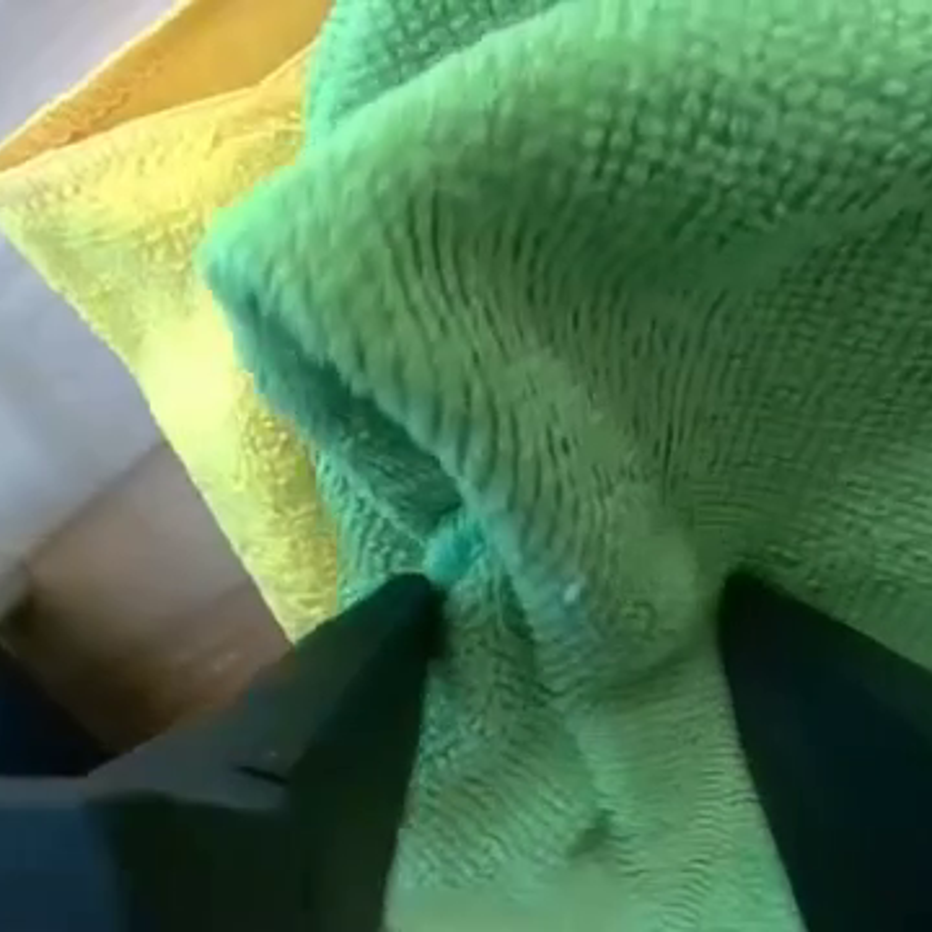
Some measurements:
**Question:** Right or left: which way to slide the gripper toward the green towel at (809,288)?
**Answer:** right

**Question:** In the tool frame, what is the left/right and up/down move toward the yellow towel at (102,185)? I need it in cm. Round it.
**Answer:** 6 left, 5 up

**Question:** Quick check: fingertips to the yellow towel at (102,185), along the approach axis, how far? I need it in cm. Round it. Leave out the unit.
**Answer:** 2

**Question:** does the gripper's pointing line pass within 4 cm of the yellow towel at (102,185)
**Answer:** no

